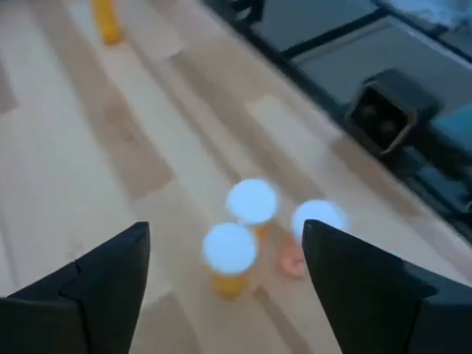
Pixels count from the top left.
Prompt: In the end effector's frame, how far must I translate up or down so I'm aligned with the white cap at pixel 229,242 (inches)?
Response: down: 1

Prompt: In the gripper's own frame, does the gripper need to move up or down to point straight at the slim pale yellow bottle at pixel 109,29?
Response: up

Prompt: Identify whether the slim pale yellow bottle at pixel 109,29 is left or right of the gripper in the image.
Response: left

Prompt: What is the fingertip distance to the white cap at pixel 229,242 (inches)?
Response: 2

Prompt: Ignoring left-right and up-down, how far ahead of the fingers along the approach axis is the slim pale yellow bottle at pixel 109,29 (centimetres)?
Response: 27

